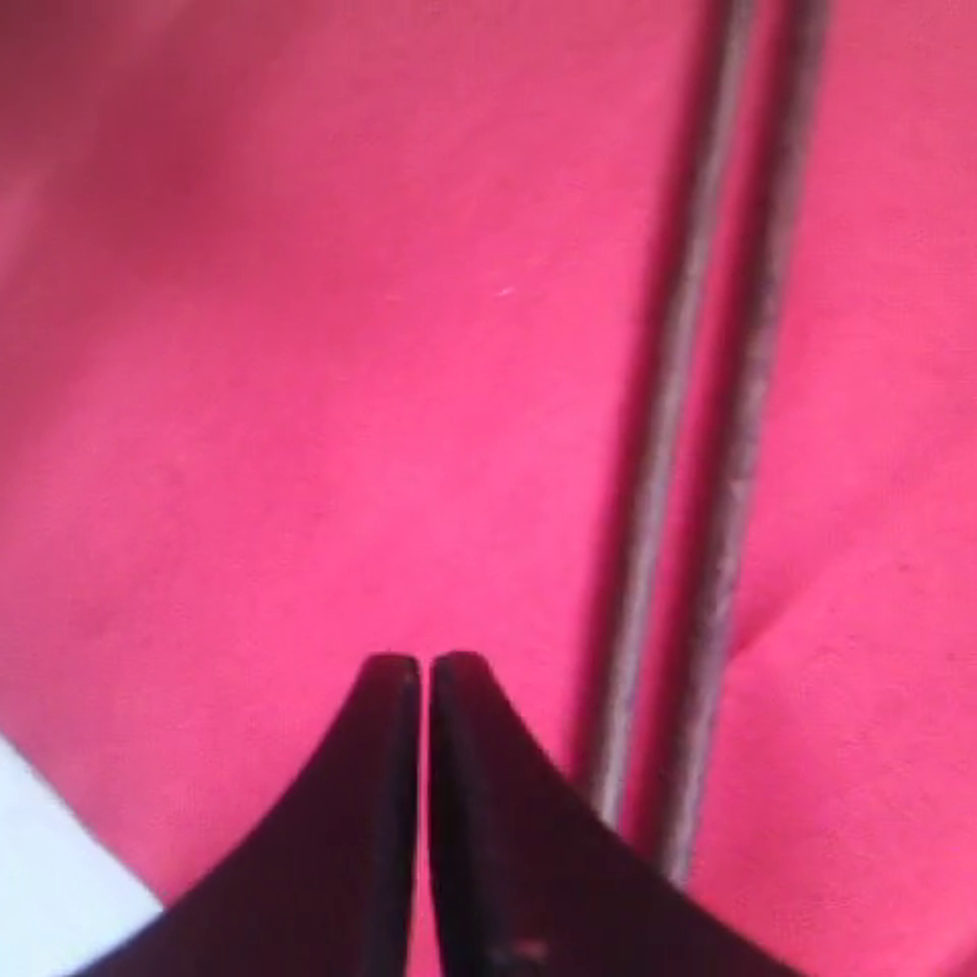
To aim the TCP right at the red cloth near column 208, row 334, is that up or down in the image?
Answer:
Should be up.
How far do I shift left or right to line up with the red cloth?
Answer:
It comes to 39 millimetres to the left.
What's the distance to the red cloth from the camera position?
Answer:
Estimated at 191 millimetres.
